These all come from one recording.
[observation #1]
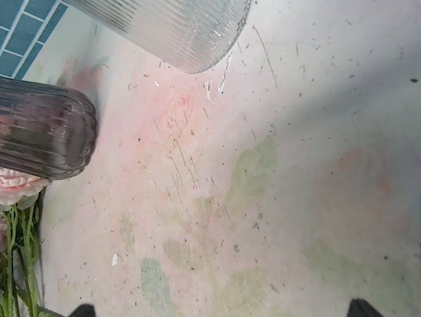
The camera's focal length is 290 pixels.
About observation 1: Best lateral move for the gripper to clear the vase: right.
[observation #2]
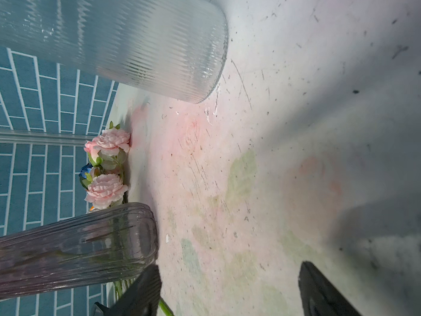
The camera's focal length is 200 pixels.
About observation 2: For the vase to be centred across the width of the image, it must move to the right.
